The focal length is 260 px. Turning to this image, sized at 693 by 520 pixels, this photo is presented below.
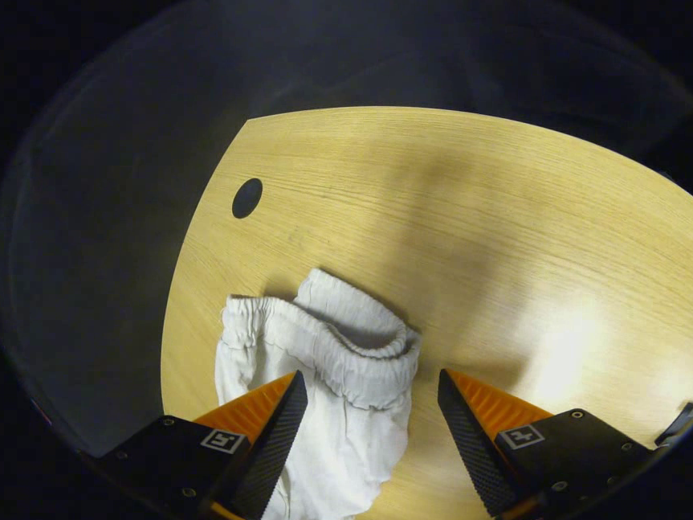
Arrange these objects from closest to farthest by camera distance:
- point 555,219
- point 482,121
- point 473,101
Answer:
1. point 555,219
2. point 482,121
3. point 473,101

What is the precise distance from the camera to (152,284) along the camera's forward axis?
1.104 ft

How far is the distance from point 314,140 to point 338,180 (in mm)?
90

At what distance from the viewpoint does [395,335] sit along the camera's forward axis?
168mm

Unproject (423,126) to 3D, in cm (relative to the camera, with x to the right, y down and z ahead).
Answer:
(7.4, -15.2, 21.7)

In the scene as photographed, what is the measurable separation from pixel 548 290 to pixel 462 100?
56.4 centimetres

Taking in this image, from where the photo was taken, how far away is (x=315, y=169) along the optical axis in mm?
265

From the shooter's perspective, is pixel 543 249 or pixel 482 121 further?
pixel 482 121

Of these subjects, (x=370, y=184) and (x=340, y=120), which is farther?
(x=340, y=120)

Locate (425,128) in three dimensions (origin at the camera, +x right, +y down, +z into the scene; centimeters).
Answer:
(7.6, -14.9, 21.6)

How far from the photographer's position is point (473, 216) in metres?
0.176

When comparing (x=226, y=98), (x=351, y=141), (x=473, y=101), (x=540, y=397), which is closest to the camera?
(x=540, y=397)

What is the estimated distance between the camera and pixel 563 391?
0.360 ft

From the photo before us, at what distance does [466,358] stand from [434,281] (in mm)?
68

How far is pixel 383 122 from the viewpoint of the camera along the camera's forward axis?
242 mm

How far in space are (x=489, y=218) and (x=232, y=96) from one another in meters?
0.453

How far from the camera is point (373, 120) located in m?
0.249

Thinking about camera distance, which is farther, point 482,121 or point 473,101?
point 473,101

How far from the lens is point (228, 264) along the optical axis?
29.6cm

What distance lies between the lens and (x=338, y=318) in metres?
0.191

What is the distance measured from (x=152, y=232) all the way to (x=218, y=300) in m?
0.185

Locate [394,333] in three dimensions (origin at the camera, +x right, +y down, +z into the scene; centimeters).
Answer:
(3.3, 5.8, 17.0)

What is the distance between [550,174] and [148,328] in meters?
0.590
